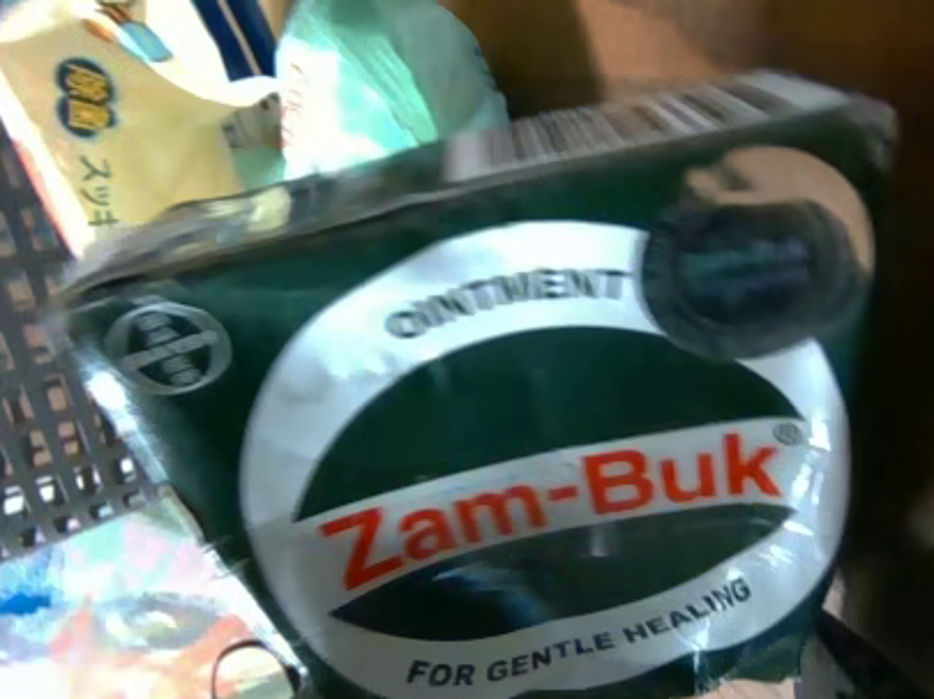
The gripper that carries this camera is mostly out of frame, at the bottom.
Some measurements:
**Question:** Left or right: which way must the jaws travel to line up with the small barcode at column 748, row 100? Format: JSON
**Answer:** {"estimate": "right"}

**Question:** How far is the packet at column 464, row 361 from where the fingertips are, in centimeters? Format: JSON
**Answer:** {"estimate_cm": 5}

